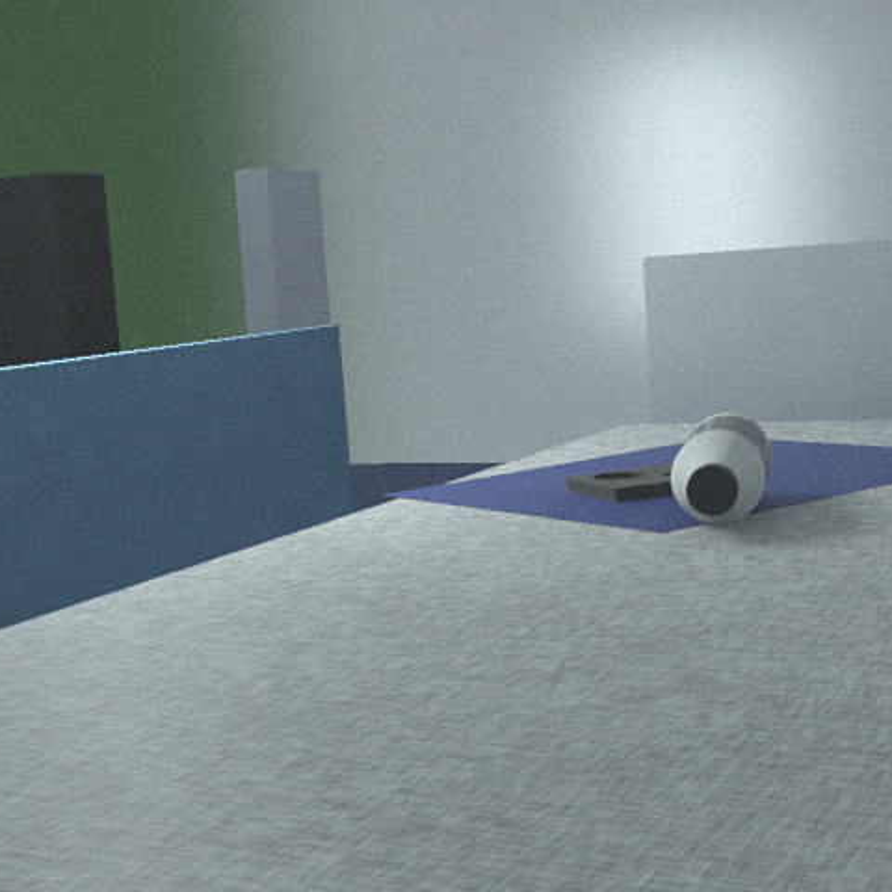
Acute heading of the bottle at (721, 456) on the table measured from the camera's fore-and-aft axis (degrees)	14°
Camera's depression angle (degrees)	7°
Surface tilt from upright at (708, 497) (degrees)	0°
